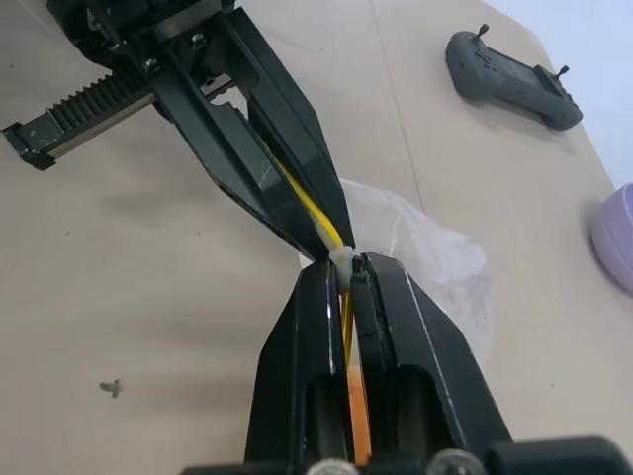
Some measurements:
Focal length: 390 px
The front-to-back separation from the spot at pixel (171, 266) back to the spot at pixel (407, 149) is 0.146 m.
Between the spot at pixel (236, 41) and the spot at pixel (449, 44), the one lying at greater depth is the spot at pixel (449, 44).
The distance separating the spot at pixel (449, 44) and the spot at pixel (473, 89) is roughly 0.071 m.
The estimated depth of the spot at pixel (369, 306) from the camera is 0.071 m.
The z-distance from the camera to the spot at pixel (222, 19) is 0.115 m.
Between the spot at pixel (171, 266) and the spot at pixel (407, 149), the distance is 0.226 m.
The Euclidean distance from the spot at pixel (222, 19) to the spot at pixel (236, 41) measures 0.008 m.
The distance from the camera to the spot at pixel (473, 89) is 0.401 m.
